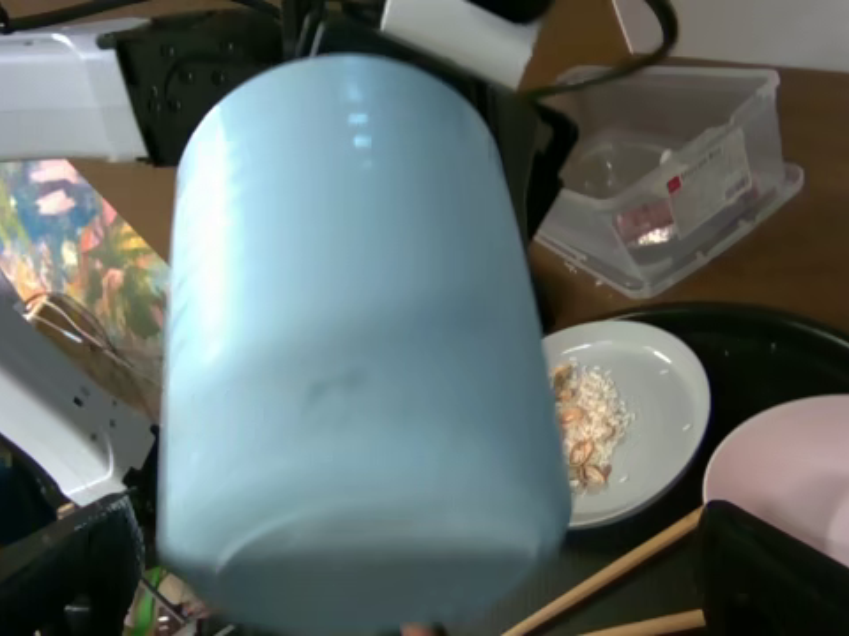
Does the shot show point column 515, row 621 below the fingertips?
yes
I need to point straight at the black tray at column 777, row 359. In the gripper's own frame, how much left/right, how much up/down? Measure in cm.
right by 25.4 cm; down by 12.0 cm
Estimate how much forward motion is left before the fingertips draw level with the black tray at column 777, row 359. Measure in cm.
27.9 cm
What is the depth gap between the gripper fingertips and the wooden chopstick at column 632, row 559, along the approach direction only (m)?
0.185 m
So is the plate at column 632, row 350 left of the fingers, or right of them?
right
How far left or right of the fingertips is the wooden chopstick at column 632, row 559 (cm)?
right by 13.5 cm
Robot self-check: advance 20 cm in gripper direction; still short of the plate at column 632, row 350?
yes
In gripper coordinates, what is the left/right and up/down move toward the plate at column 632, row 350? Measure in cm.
right by 18.0 cm; down by 14.8 cm
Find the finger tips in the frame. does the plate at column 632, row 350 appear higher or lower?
higher
